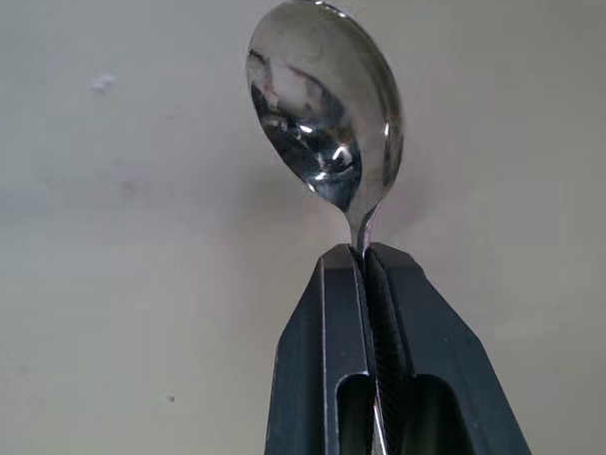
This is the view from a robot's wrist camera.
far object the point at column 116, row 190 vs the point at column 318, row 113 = the point at column 116, row 190
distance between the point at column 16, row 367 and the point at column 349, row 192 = 4.3 inches
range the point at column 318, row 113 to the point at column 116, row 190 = 2.6 inches
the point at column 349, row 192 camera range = 3.8 inches
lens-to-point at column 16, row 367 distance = 4.5 inches
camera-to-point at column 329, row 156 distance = 3.9 inches
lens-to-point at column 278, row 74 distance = 4.0 inches
